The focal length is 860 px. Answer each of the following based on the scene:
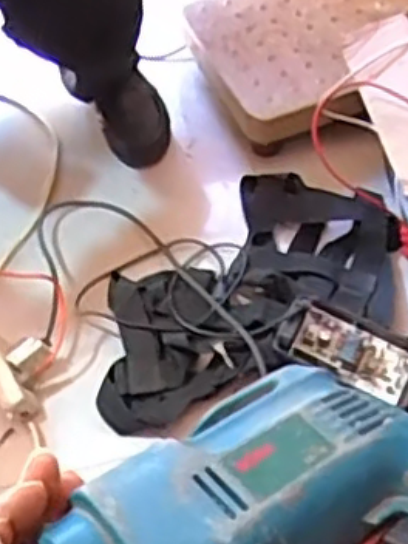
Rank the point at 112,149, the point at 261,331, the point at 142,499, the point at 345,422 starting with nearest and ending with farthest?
1. the point at 142,499
2. the point at 345,422
3. the point at 261,331
4. the point at 112,149

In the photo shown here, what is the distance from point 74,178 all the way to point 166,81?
0.901 feet

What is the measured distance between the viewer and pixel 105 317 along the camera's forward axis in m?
1.068

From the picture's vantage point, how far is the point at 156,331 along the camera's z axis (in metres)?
1.026

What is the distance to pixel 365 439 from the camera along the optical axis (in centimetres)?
36.4

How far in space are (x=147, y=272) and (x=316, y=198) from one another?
23.6 cm

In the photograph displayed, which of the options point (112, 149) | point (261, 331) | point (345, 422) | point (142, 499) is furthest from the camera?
point (112, 149)

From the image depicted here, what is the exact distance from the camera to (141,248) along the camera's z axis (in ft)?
3.823

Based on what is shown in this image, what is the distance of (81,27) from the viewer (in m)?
1.095

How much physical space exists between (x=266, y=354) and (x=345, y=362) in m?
0.098

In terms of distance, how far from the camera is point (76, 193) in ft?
4.043

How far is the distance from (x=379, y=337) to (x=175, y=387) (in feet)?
0.788

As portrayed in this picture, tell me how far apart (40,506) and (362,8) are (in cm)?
110.5

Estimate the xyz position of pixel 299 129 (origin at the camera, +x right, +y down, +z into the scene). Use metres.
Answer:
(0.132, -0.198, 1.178)

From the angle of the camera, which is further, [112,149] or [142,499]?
[112,149]

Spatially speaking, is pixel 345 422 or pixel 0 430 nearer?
pixel 345 422

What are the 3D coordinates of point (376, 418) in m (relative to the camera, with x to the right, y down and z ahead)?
(0.076, 0.065, 0.377)

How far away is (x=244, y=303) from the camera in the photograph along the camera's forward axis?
3.491ft

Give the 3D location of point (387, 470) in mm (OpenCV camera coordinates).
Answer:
(78, 84, 361)

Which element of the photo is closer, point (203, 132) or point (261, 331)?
point (261, 331)

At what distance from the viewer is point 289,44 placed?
1259 millimetres

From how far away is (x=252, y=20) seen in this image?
50.83 inches

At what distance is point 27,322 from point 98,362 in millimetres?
127
